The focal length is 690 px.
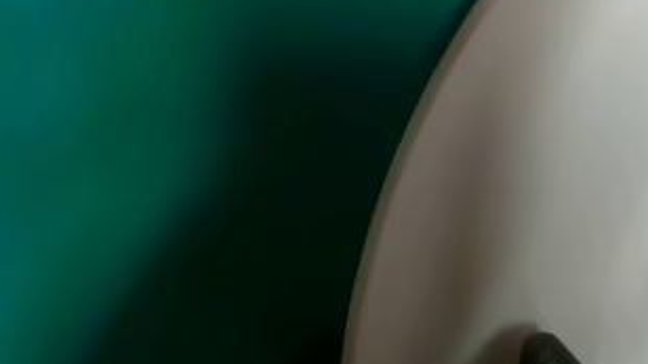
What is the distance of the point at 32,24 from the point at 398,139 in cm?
5.3

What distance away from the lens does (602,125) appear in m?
0.092

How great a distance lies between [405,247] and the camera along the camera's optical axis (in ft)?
0.303

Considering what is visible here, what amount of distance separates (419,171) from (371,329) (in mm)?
22

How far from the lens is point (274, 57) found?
9.8cm

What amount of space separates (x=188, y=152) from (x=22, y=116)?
2.3 cm

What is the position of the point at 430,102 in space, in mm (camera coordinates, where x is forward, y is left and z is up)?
(92, -15, 11)

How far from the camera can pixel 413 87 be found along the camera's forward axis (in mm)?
97

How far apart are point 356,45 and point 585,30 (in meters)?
0.032

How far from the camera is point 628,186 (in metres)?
0.093

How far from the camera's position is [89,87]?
0.333ft

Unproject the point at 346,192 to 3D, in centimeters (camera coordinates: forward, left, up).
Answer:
(10.0, -0.4, -0.1)

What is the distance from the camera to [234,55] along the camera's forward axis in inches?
3.88

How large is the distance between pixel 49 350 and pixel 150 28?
4.9 centimetres

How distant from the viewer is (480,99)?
0.297 feet

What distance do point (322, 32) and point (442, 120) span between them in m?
0.022

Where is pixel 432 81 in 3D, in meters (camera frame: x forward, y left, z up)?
(0.094, -0.015, 0.014)

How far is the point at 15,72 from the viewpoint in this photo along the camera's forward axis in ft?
0.335
